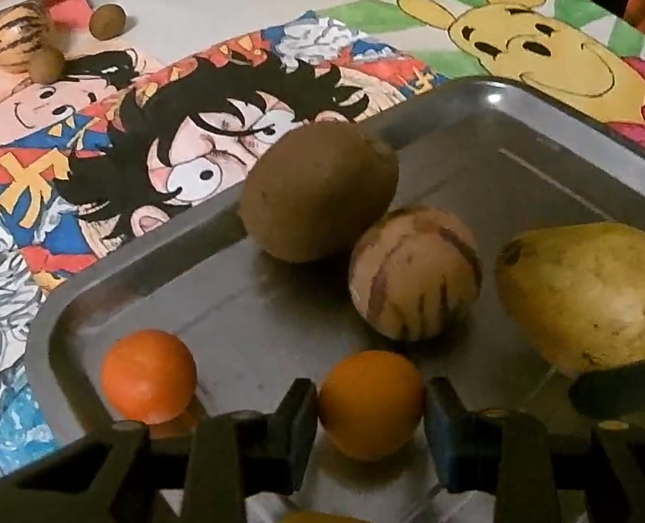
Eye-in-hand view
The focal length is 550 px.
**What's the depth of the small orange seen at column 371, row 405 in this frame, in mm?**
154 millimetres.

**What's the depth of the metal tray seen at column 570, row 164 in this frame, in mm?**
271 millimetres.

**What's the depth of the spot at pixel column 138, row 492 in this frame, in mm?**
83 millimetres.

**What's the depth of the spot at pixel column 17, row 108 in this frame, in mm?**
307 millimetres.

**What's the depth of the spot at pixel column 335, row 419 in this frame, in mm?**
158 millimetres.

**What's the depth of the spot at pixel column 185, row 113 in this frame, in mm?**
294 millimetres.

